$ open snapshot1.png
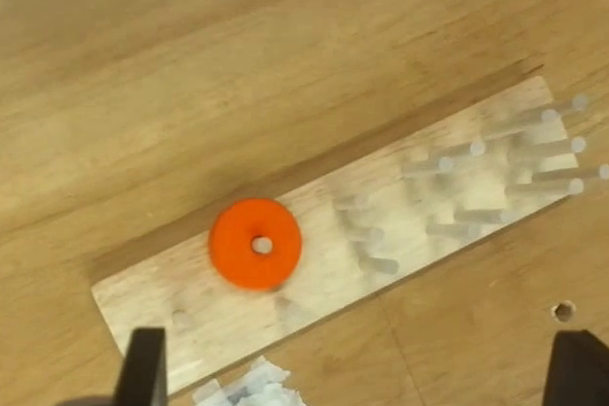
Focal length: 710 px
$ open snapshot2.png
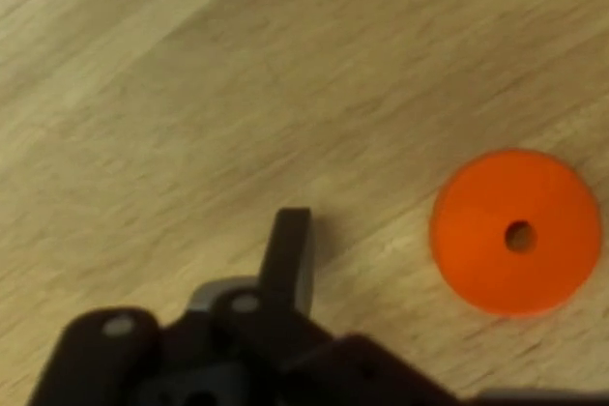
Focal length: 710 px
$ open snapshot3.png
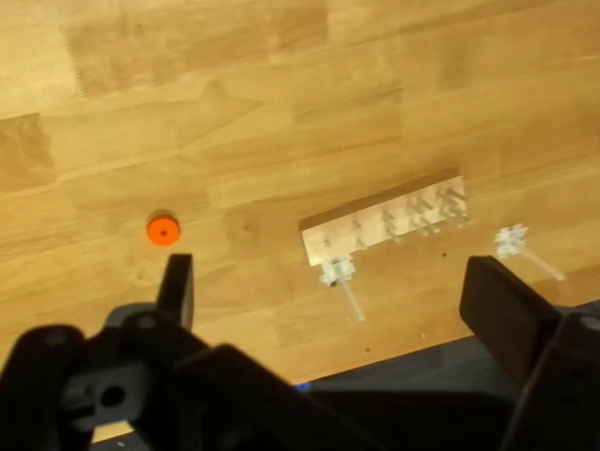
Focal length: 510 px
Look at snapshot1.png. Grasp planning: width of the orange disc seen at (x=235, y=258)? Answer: My estimate is 0.04 m.
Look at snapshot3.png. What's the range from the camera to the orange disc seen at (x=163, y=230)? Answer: It's about 0.58 m away.
